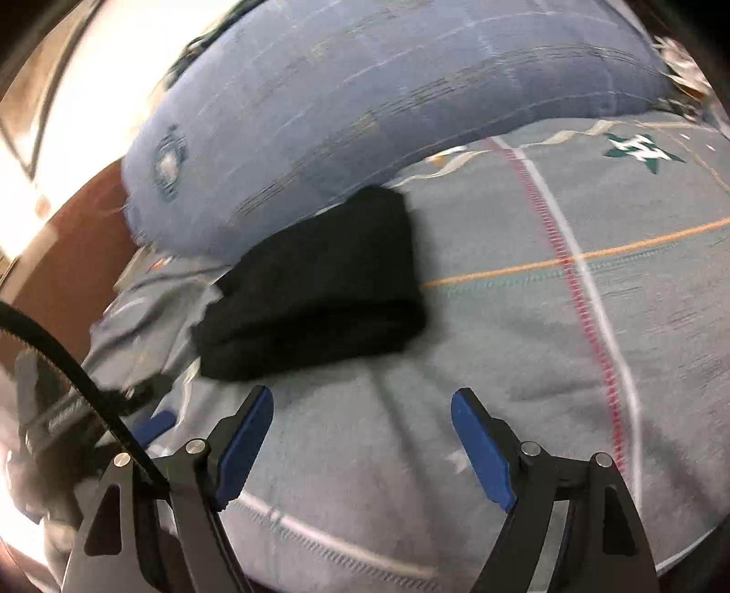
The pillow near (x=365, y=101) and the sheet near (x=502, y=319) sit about 37.3 centimetres from each other.
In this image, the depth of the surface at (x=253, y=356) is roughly 18.3 centimetres.
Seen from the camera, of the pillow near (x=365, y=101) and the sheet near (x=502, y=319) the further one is the pillow.
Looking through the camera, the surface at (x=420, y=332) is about 17.7 centimetres away.
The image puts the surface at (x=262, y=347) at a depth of 18.0 centimetres.
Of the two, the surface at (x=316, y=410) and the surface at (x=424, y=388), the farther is the surface at (x=316, y=410).
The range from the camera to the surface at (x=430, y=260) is 21.4 centimetres.
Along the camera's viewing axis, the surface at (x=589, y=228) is 14.2 centimetres out.
